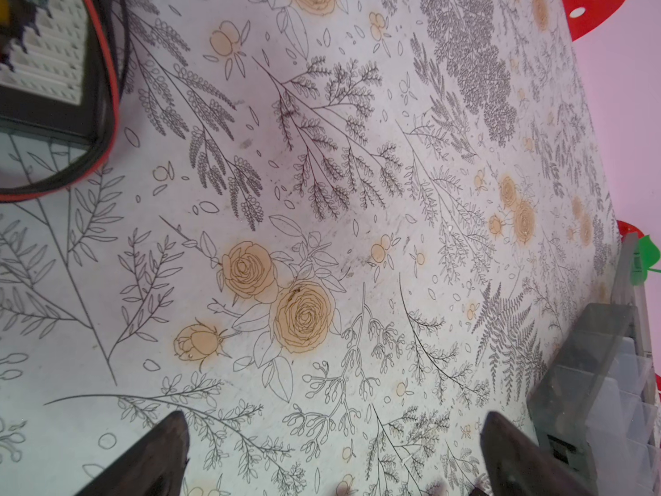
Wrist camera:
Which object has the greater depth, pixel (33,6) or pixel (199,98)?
pixel (199,98)
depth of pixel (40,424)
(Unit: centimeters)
11.5 cm
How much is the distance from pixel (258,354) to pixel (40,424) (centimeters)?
8.5 cm
